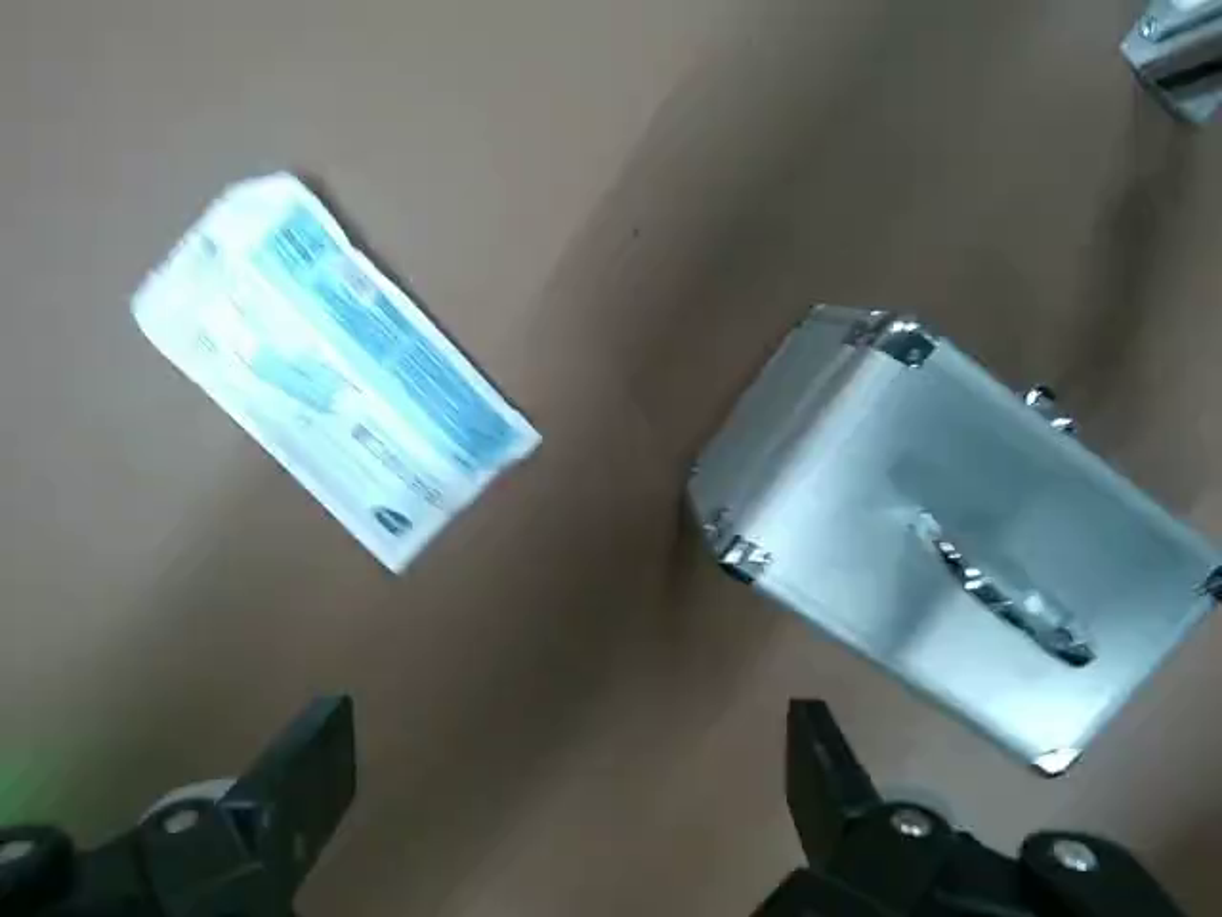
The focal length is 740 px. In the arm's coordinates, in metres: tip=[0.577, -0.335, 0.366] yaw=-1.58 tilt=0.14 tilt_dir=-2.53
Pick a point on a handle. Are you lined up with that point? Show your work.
Handle: at (1051, 625)
Where the gripper would land: (569, 418)
Gap right in the image ≈ 0.254 m
Gap up in the image ≈ -0.089 m
Image right, in the arm's axes = (cos(yaw), sin(yaw)) = (cos(-1.58), sin(-1.58)) = (-0.009, -1.000)
Image up, in the arm's axes = (-sin(yaw), cos(yaw)) = (1.000, -0.009)
Move = gap right × image right + gap up × image up = 0.254 × (-0.009, -1.000) + (-0.089) × (1.000, -0.009) = (-0.091, -0.253) m
Goal = tip + move = (0.577, -0.335) + (-0.091, -0.253) = (0.486, -0.588) m
Distance to move = √((-0.091)² + (-0.253)²) = 0.269 m
Lined up (within 0.02 m)? 0.269 ≥ 0.02, so no
